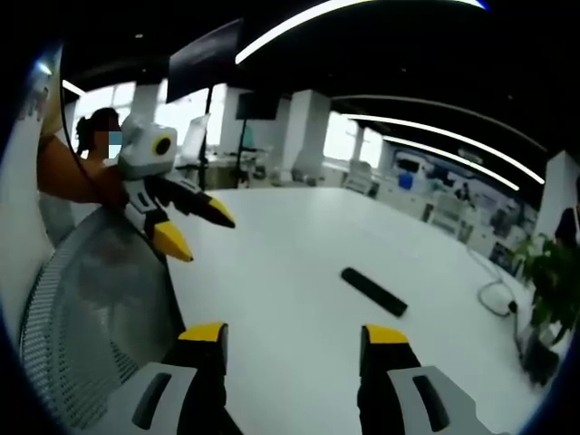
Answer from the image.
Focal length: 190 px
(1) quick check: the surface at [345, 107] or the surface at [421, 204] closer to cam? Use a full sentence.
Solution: Of the surface at [345, 107] and the surface at [421, 204], the one in front from the camera's view is the surface at [421, 204].
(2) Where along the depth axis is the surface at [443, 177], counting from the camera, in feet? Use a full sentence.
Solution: The surface at [443, 177] lies at roughly 11.4 feet from the camera.
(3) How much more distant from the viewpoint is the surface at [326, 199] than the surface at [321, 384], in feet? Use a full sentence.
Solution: The depth gap between the surface at [321, 384] and the farther surface at [326, 199] is 2.5 feet.
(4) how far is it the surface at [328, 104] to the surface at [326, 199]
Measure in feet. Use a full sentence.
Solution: A straight line from the surface at [328, 104] to the surface at [326, 199] would be 13.0 feet long.
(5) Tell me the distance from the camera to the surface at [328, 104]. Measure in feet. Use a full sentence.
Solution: The camera is separated from the surface at [328, 104] by 12.0 feet.
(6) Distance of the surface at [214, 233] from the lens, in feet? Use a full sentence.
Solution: Measured from the camera, the surface at [214, 233] is 1.5 feet away.
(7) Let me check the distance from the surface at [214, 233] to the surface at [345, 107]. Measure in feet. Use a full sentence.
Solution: The surface at [214, 233] and the surface at [345, 107] sit about 16.6 feet from each other.
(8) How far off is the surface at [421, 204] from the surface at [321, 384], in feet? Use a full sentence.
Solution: A string stretched from the surface at [321, 384] to the surface at [421, 204] would measure 9.1 feet.
